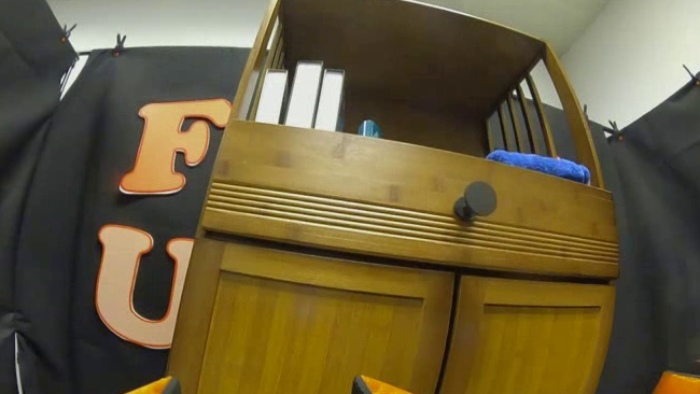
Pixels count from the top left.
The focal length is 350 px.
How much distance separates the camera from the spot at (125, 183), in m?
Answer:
0.689
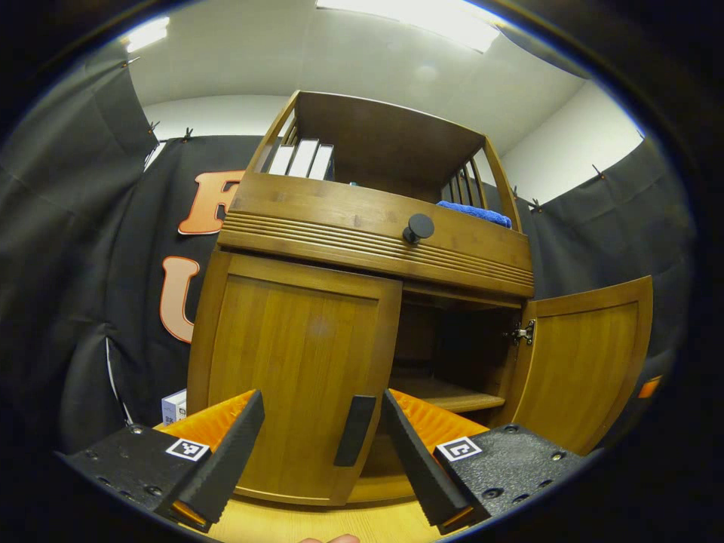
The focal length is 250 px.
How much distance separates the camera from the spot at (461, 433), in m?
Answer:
0.082
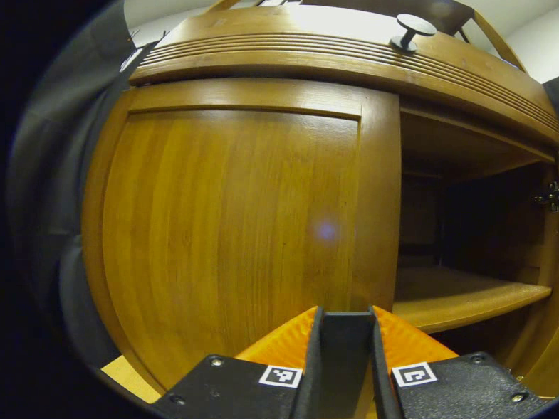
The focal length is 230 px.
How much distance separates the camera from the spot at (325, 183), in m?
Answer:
0.140
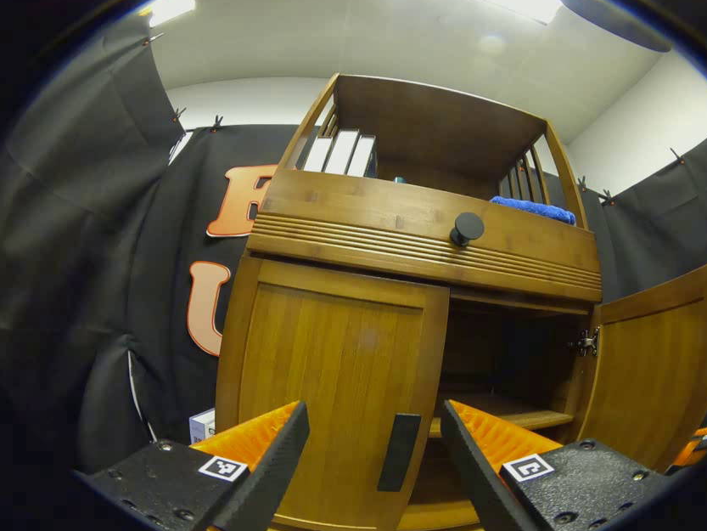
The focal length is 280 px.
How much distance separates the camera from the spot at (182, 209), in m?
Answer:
0.792
